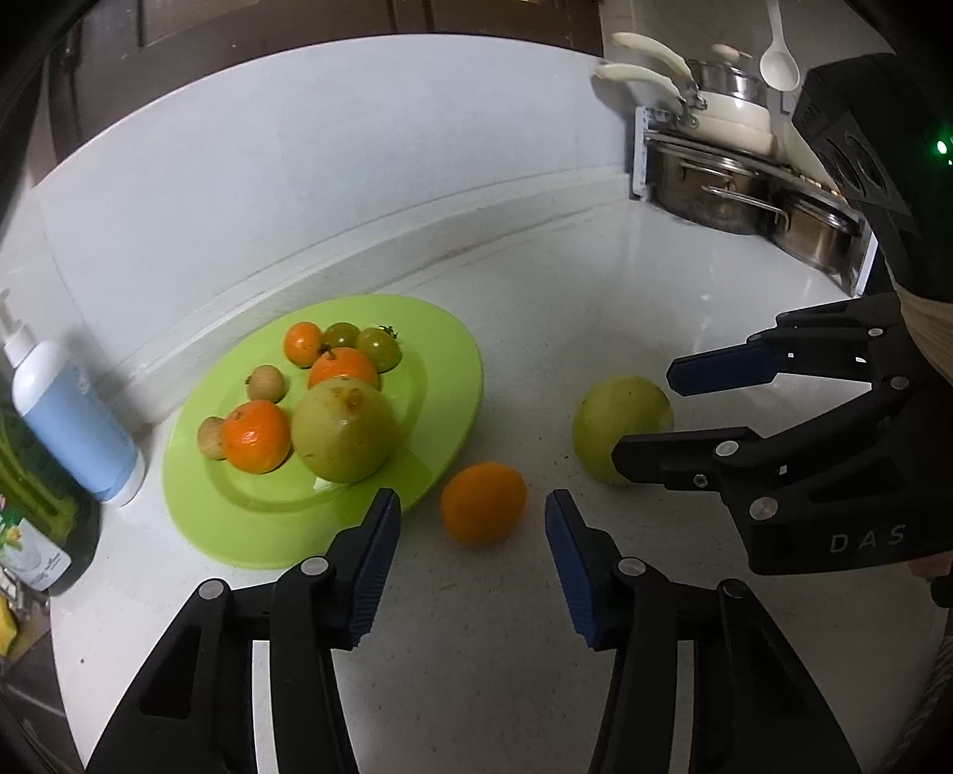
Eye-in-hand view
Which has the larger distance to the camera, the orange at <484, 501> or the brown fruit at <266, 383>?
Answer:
The more distant is the brown fruit.
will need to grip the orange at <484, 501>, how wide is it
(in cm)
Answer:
Close to 3.6 centimetres.
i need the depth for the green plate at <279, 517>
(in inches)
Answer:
Approximately 6.2 inches.
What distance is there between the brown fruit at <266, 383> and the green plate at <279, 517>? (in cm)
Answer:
Looks like 9.6 centimetres.
